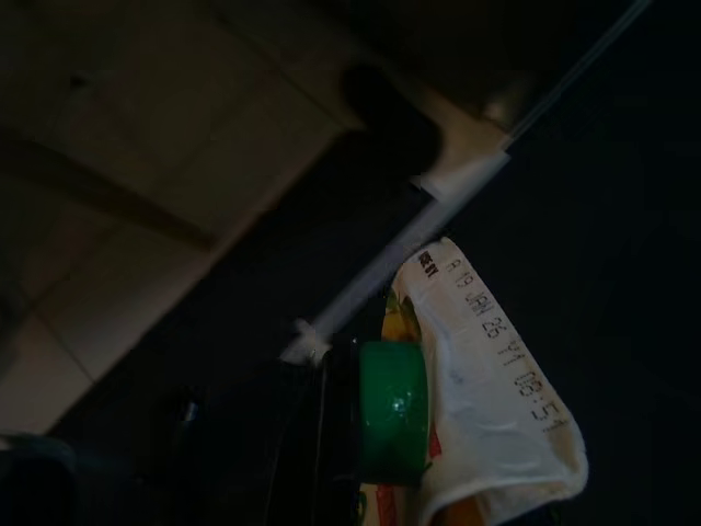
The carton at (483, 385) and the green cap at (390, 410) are 1.6 centimetres apart.
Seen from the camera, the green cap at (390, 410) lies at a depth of 7.7 centimetres.
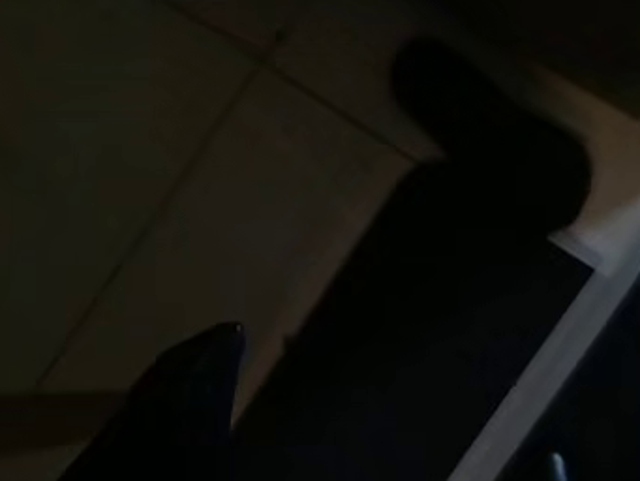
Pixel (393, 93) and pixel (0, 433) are 41.2 centimetres apart.
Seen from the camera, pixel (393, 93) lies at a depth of 68.8 centimetres.
